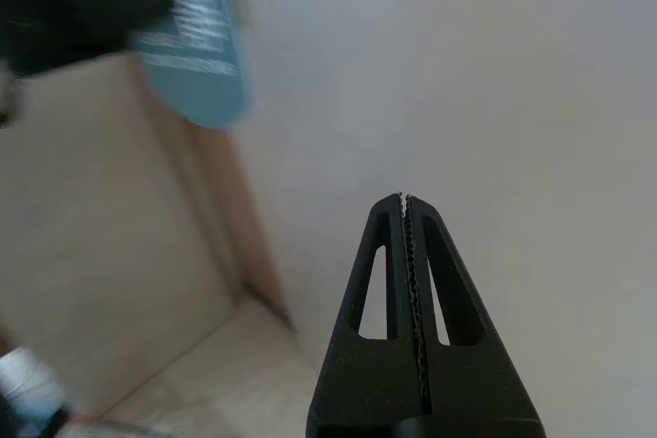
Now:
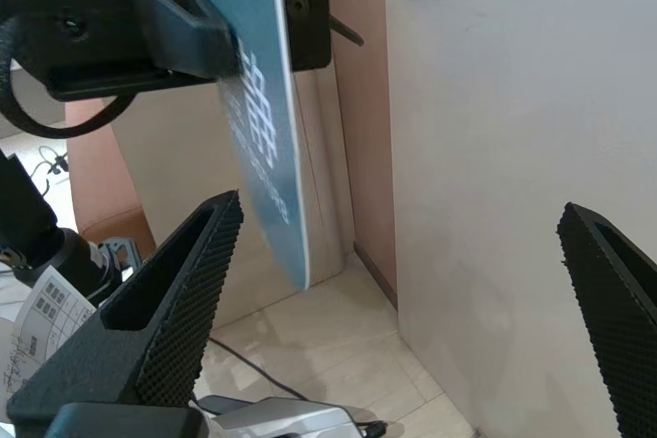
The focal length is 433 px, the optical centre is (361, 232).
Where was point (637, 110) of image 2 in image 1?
[421, 115]
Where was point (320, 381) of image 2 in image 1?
[235, 430]
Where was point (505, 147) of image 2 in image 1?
[339, 163]
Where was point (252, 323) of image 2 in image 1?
[148, 391]
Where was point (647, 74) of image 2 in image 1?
[419, 85]
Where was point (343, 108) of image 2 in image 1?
[198, 152]
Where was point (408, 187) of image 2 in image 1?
[274, 216]
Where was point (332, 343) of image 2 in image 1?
[240, 387]
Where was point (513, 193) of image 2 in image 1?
[358, 202]
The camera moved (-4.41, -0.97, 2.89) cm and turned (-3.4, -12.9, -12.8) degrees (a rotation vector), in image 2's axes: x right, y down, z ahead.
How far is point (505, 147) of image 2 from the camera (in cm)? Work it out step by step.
Match in image 1: (339, 163)
Lens distortion: small
Corrected for the turn = (339, 163) rotated by (3.4, 12.9, 12.8) degrees = (456, 143)
Disparity in x = 456 - 505 = -49 px
Pixels from centre = 456 - 361 = 95 px
Depth = (focal length × move right - pixels from centre × move ahead) / disparity = (433 × (-4.41) - 95 × 2.89) / (-49) = (-1909.53 - 274.55) / (-49) = -2184.08 / (-49) = 44.6 cm
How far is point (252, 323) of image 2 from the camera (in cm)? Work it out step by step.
Match in image 1: (148, 391)
Lens distortion: small
Corrected for the turn = (148, 391) rotated by (3.4, 12.9, 12.8) degrees = (237, 315)
Disparity in x = 237 - 252 = -15 px
Pixels from centre = 237 - 361 = -124 px
Depth = (focal length × move right - pixels from centre × move ahead) / disparity = (433 × (-4.41) - (-124) × 2.89) / (-15) = (-1909.53 - (-358.36)) / (-15) = -1551.17 / (-15) = 103.4 cm
